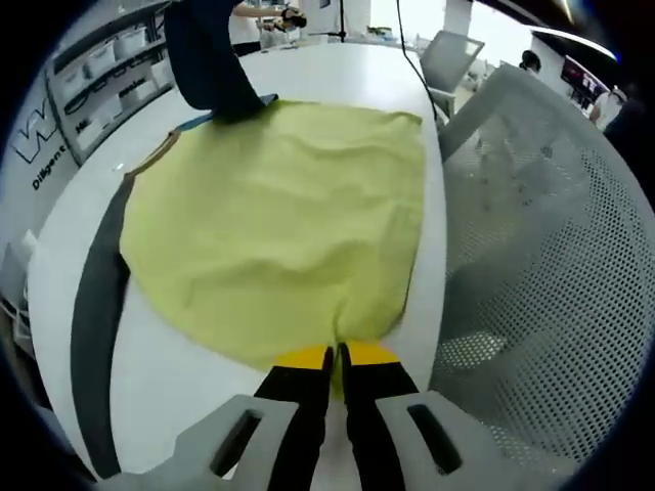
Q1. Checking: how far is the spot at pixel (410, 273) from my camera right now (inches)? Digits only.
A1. 5.7

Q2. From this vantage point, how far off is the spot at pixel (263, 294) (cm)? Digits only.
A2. 13.8

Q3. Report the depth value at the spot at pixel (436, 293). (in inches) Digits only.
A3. 5.5

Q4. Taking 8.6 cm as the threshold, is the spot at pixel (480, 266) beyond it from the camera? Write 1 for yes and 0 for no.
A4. 1

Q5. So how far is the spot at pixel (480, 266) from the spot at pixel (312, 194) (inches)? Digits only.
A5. 6.0

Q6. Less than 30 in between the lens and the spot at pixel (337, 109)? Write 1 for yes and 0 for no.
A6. 1

